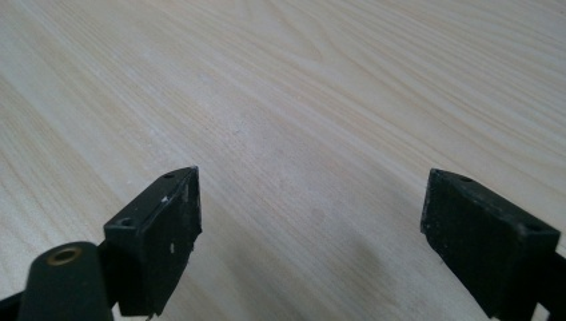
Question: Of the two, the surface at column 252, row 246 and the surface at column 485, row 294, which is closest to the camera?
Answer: The surface at column 485, row 294

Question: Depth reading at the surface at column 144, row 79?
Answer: 15.8 cm

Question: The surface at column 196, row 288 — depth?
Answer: 11.4 cm

